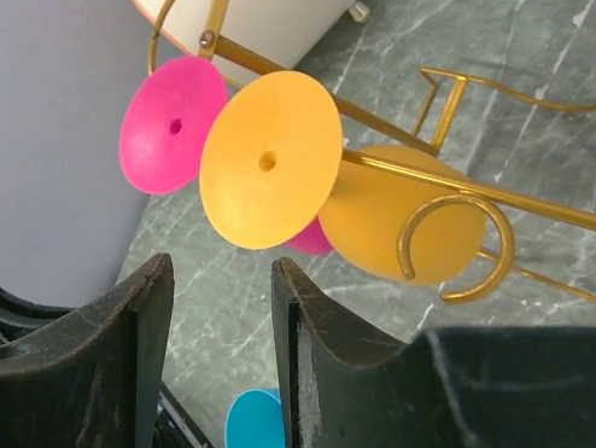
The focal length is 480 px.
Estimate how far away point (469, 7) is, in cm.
49.6
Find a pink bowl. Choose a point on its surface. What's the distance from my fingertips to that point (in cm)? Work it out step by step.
Where the fingertips would meet: pixel (230, 259), depth ~ 14.9 cm
Pink bowl: pixel (174, 109), depth ~ 25.2 cm
Forward = object depth - fingertip depth = 25.2 - 14.9 = 10.3 cm
Right of the fingertips ~ -3.2 cm
Down from the fingertips ~ -6.8 cm
Straight-line distance = sqrt(forward**2 + right**2 + down**2) = sqrt(10.3**2 + (-3.2)**2 + (-6.8)**2) = 12.8 cm
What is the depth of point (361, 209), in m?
0.236
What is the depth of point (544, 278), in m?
0.406
